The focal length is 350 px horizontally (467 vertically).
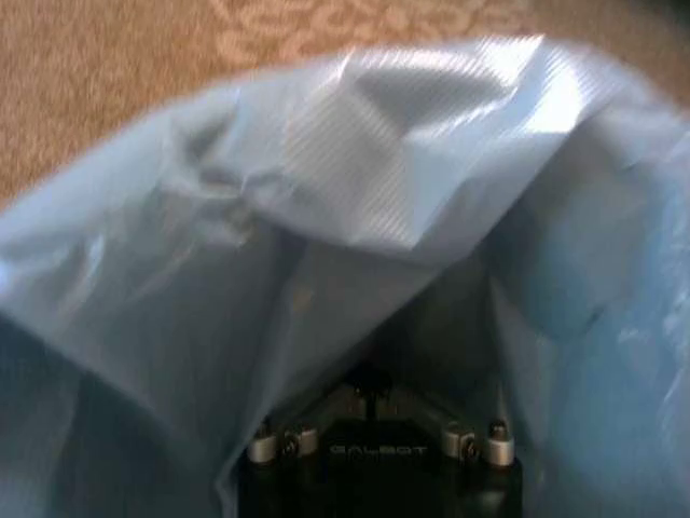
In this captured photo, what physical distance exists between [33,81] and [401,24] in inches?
15.14

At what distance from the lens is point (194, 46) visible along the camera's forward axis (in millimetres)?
365

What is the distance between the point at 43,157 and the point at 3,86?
6.3 cm

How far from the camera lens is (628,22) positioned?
542 mm

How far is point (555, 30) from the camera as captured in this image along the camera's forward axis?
1.651ft

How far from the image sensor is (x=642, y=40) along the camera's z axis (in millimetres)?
539

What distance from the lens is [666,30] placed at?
0.557 metres

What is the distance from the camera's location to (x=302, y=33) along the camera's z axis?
1.311 ft

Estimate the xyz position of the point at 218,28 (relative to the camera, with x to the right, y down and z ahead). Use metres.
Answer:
(-0.143, -0.190, 0.377)

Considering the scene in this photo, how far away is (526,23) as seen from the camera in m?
0.492

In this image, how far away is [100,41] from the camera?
0.343m

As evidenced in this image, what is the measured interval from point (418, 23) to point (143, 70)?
319 millimetres

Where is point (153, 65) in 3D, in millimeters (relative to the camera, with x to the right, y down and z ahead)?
(-197, -149, 350)

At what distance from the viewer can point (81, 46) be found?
337 mm

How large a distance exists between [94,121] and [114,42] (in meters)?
0.070

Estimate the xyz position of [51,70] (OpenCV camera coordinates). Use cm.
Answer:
(-27.9, -13.5, 32.5)
